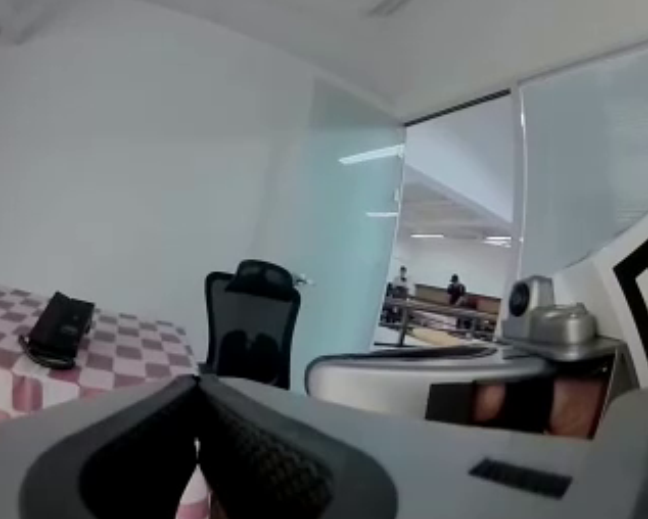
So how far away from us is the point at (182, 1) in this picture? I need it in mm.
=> about 1536 millimetres
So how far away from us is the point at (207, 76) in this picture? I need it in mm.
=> about 1601 millimetres
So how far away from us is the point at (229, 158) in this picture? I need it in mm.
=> about 1738 millimetres
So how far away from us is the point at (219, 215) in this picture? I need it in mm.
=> about 1739 millimetres
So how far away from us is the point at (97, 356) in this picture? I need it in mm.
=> about 595 millimetres
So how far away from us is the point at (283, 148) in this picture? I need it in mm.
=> about 1936 millimetres
